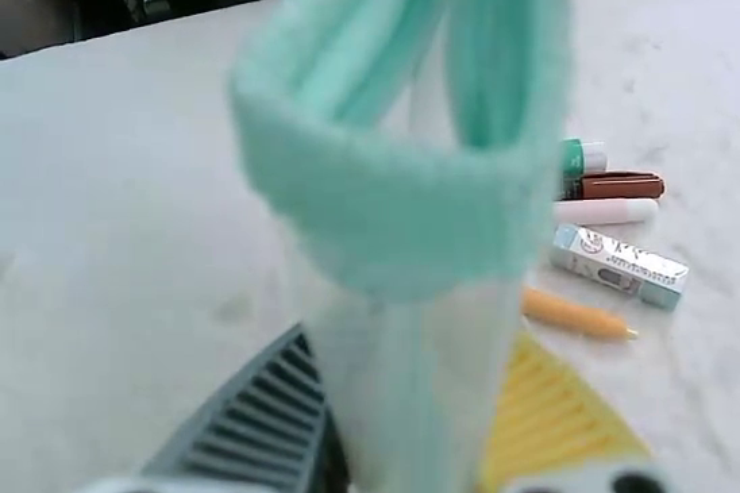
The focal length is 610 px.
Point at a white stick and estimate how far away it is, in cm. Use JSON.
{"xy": [605, 211], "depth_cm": 31.1}
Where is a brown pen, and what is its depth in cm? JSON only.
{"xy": [616, 187], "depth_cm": 31.6}
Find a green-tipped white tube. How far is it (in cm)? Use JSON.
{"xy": [585, 156], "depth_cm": 32.6}
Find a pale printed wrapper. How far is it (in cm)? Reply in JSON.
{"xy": [619, 265], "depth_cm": 27.3}
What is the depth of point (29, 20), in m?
1.24
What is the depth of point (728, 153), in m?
0.34
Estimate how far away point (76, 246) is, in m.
0.32
